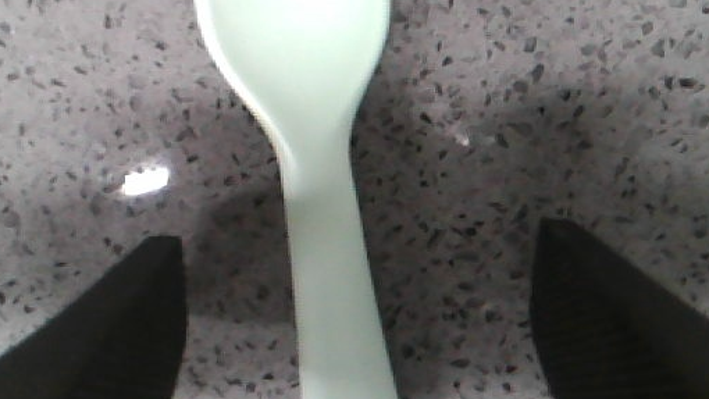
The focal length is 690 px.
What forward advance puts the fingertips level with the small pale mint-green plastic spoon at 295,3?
approximately 0.4 in
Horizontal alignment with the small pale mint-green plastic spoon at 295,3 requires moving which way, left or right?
left
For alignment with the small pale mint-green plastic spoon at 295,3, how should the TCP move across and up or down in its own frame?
0.4 in left / 1.8 in up
